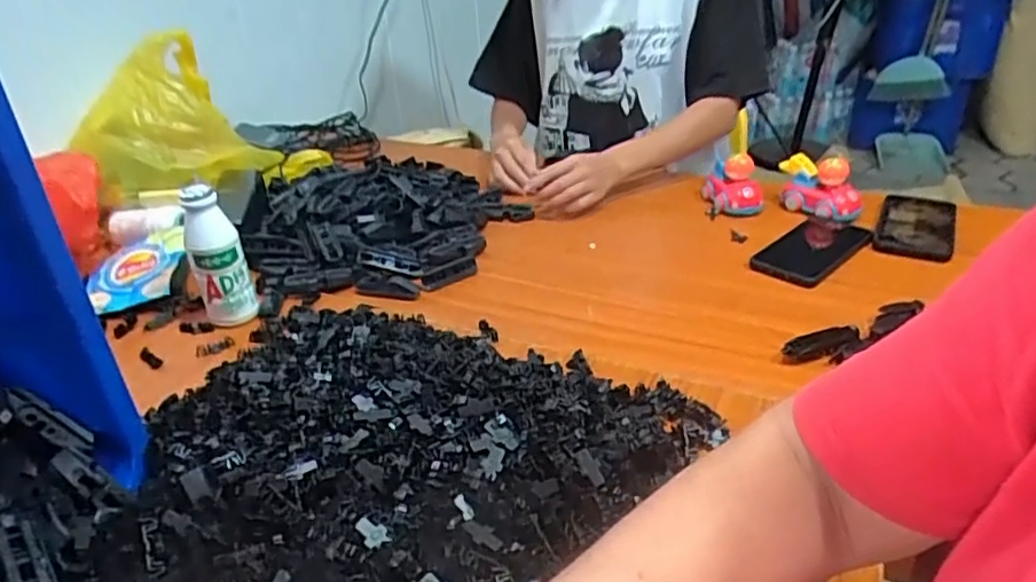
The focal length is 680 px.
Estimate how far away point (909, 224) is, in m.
0.83
